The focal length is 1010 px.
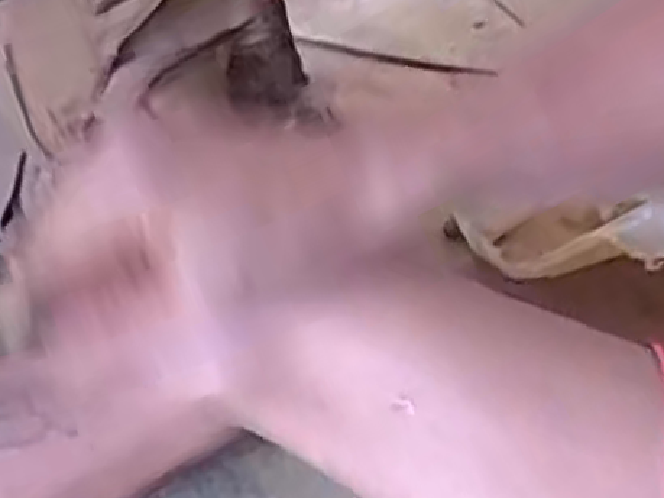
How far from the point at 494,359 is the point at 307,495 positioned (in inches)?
7.49

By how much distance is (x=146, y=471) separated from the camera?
1.601 ft

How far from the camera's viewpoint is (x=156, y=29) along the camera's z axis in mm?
559

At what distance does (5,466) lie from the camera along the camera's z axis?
18.32 inches

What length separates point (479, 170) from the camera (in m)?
0.386

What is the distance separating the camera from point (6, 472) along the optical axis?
1.525 feet

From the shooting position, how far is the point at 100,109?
0.582 m

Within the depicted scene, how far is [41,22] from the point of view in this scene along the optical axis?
0.560 metres

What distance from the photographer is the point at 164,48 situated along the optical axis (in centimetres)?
57.1

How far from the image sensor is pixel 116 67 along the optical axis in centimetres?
56.5

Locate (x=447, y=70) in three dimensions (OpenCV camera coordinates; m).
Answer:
(0.109, -0.171, 0.993)

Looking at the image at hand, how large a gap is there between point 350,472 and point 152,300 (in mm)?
156

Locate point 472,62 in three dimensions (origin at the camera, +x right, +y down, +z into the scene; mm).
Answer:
(137, -184, 1028)

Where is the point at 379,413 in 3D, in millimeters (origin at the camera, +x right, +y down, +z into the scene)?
(22, 77, 473)
